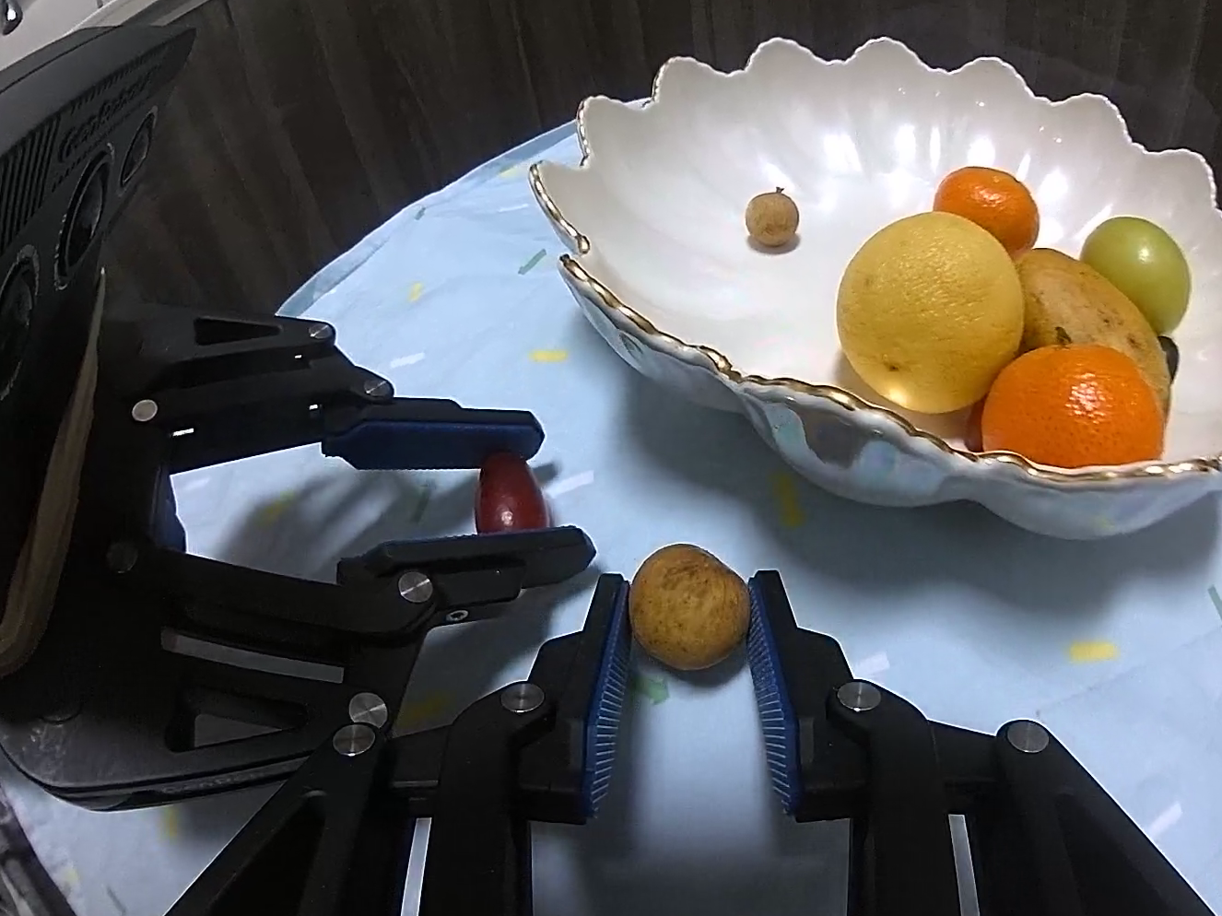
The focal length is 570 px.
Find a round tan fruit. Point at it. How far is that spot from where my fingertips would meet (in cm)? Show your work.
Where the fingertips would meet: at (690, 597), depth ≈ 12.9 cm
Round tan fruit: at (690, 617), depth ≈ 10.5 cm
Ahead = object depth - fingertip depth = 10.5 - 12.9 = -2.4 cm
Right of the fingertips ≈ 0.0 cm
Down from the fingertips ≈ -0.3 cm
Straight-line distance = √(ahead² + right² + down²) = √((-2.4)² + 0.0² + (-0.3)²) = 2.4 cm
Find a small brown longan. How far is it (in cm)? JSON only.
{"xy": [772, 220], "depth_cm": 20.7}
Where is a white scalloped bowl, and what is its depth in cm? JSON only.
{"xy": [1092, 505], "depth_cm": 8.3}
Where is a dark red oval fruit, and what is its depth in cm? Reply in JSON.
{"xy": [511, 505], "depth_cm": 13.5}
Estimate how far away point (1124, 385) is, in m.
0.097
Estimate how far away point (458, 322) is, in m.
0.216
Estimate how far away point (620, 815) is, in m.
0.105
